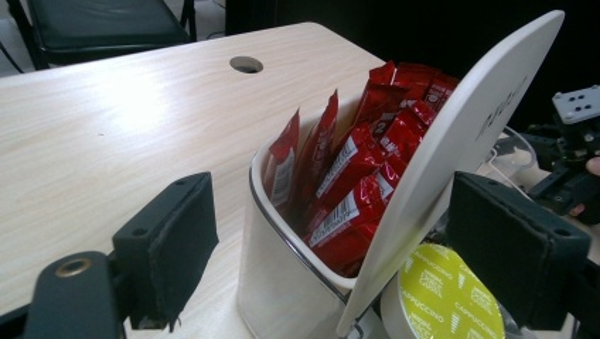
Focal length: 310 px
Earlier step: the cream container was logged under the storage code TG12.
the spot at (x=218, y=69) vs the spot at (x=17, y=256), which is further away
spot at (x=218, y=69)
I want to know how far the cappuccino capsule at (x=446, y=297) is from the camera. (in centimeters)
13.1
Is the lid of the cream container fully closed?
No, the lid is standing open.
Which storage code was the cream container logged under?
Storage code TG12
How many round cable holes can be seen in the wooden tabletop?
There is one round hole in the tabletop.
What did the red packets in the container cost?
The photo doesn't show their price, so I can't tell.
